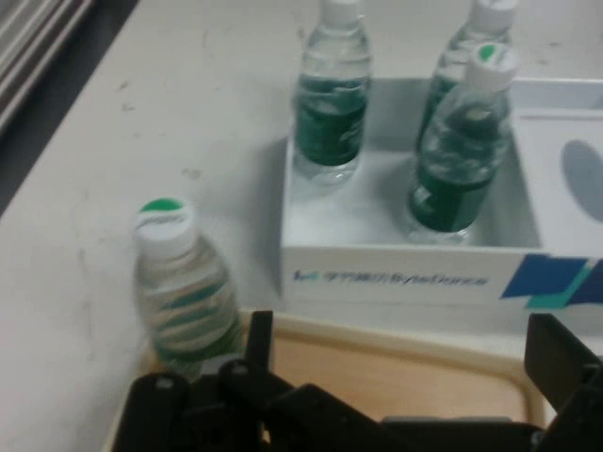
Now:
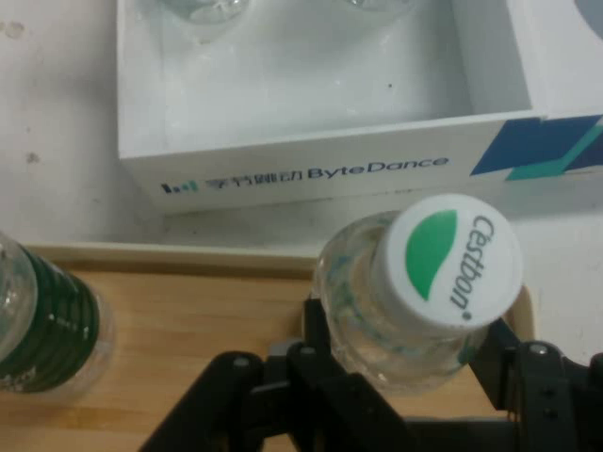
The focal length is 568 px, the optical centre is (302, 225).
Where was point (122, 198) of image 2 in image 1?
[255, 286]
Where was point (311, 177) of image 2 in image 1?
[392, 281]
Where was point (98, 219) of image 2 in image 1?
[237, 298]
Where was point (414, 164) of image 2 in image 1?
[462, 281]
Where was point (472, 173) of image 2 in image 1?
[501, 296]
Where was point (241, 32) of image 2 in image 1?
[344, 193]
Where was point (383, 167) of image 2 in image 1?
[442, 280]
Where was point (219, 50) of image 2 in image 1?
[328, 202]
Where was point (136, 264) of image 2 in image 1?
hidden
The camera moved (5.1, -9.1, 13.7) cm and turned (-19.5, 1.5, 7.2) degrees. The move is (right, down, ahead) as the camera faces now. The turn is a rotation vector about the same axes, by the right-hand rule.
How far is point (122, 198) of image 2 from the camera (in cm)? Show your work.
Match in image 1: (255, 286)
Lens distortion: small
Without the rotation = (255, 286) rotated by (19.5, -1.5, -7.2) degrees = (235, 97)
Parallax in x = 235 - 122 = 113 px
Pixels from centre = 235 - 302 = -67 px
Depth = (focal length * move right - pixels from centre * move ahead) / parallax = (568 * 5.1 - (-67) * 13.7) / 113 = (2896.8 - (-917.9)) / 113 = 3814.7 / 113 = 33.8 cm
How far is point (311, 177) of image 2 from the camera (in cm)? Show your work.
Match in image 1: (392, 281)
Lens distortion: small
Without the rotation = (392, 281) rotated by (19.5, -1.5, -7.2) degrees = (373, 74)
Parallax in y = 74 - 177 = -103 px
Pixels from centre = 74 - 225 = -151 px
Depth = (focal length * move down - pixels from centre * move ahead) / parallax = (568 * (-9.1) - (-151) * 13.7) / (-103) = (-5168.8 - (-2068.7)) / (-103) = -3100.1 / (-103) = 30.1 cm
